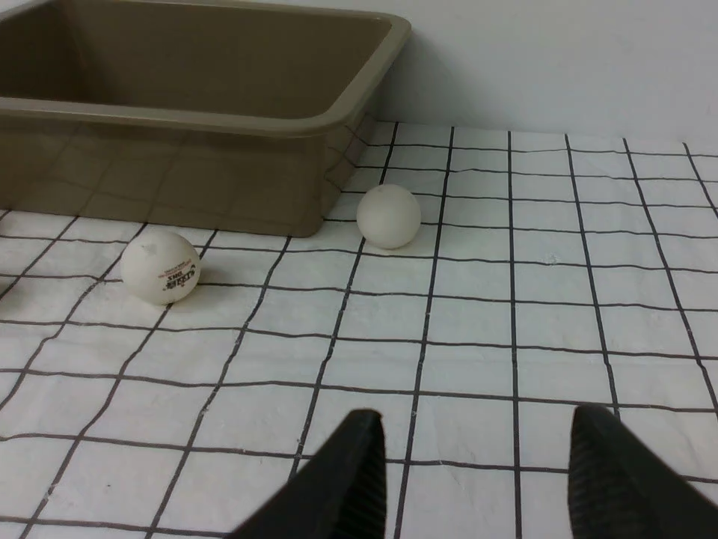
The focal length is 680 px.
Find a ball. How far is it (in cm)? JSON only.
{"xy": [158, 259], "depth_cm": 36.1}
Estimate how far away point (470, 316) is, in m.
0.380
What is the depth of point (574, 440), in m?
0.112
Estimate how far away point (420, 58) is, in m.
0.564
